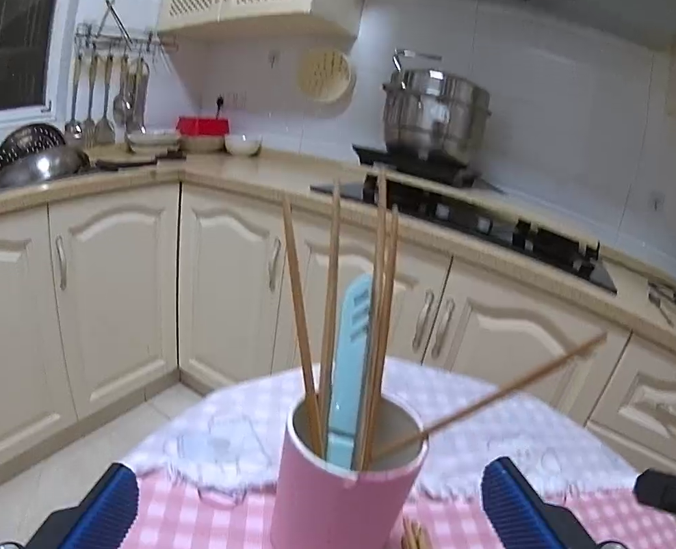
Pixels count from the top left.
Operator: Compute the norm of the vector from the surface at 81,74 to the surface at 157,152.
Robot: My estimate is 46.4 cm.
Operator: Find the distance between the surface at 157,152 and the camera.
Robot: About 144.9 cm.
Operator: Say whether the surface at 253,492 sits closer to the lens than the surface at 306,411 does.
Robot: No.
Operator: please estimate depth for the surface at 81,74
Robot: About 124.9 cm.
